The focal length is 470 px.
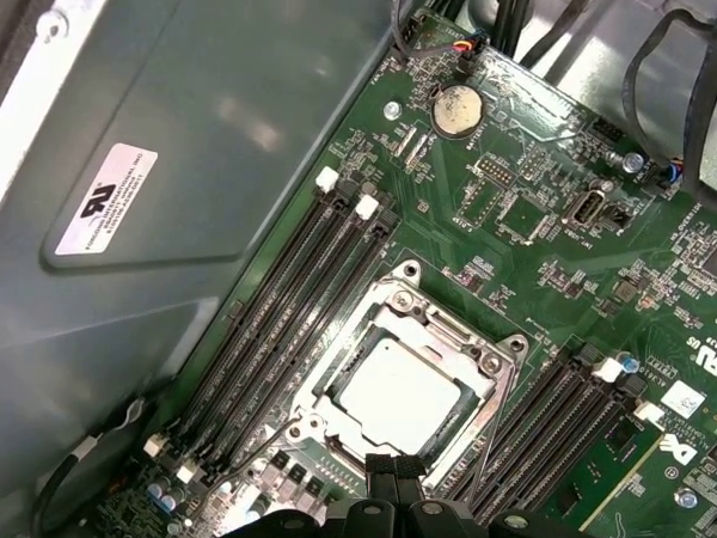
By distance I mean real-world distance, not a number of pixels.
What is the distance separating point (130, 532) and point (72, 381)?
136 mm

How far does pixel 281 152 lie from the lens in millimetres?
183

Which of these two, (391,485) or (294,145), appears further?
(294,145)

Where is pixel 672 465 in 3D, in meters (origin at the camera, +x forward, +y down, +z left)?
(0.195, 0.082, -0.131)

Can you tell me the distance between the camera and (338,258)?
0.695ft

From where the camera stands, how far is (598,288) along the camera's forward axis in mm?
196

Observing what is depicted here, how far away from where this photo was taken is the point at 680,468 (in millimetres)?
194

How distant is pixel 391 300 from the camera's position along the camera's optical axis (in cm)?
20.6

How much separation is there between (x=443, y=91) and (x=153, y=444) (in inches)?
8.00

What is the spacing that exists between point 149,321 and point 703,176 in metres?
0.232

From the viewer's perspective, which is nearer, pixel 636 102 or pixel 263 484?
pixel 636 102

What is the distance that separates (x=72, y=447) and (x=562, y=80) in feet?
0.848

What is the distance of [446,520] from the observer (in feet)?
0.333

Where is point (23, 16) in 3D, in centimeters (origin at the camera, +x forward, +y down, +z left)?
(6.8, -3.7, 4.9)

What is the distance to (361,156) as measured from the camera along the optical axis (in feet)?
0.687

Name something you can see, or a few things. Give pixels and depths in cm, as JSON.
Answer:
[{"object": "grey case wall", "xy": [191, 135], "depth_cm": 12.5}, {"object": "cpu cover", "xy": [459, 337], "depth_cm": 20.2}]

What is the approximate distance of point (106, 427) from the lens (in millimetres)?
206

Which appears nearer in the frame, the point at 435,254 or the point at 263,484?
the point at 435,254
